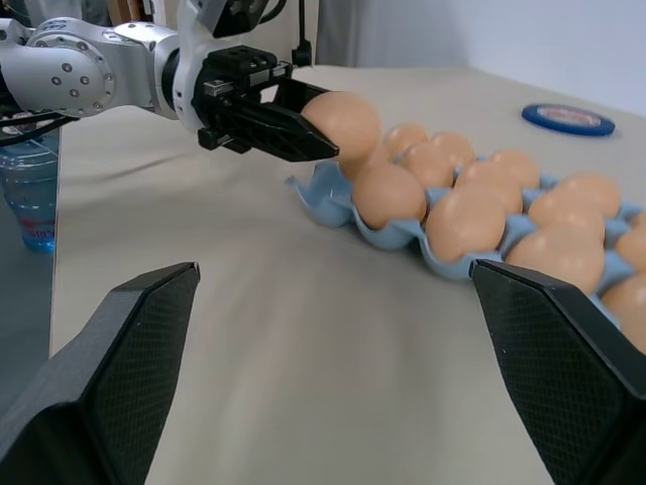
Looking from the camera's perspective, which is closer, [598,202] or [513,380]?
[513,380]

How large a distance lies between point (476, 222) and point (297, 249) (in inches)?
4.52

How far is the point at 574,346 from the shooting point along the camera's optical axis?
65 mm

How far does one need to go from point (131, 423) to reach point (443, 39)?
97.1cm

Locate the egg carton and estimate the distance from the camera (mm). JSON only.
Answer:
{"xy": [328, 196], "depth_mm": 280}

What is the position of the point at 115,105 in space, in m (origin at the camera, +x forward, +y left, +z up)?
(0.297, 0.152, 0.103)

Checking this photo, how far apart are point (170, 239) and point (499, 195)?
0.221 meters

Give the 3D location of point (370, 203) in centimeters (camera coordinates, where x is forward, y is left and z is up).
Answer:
(25.2, -3.4, 2.4)

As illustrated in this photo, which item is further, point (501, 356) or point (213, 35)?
point (213, 35)

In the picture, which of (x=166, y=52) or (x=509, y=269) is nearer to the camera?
(x=509, y=269)

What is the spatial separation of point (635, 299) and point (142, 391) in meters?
0.247

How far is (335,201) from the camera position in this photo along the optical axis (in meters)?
0.275

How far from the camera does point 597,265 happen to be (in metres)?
0.216

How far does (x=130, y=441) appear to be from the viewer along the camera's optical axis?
0.214ft

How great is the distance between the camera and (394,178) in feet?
0.836

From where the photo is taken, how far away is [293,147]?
0.831 feet

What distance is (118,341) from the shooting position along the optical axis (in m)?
0.063

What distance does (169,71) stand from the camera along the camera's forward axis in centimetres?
27.9
